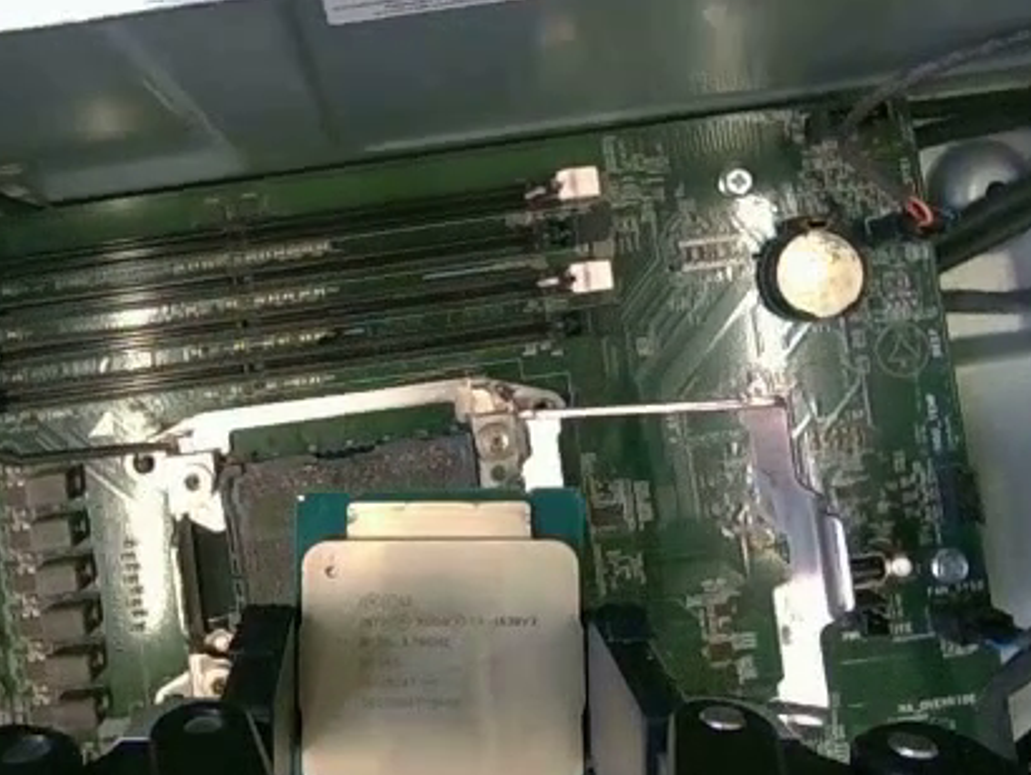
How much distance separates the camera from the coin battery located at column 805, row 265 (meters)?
0.227 m, roughly.
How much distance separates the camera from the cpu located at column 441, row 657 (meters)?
0.151 m, roughly.
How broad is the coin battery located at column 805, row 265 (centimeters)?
Around 2.4 cm, I'd say.
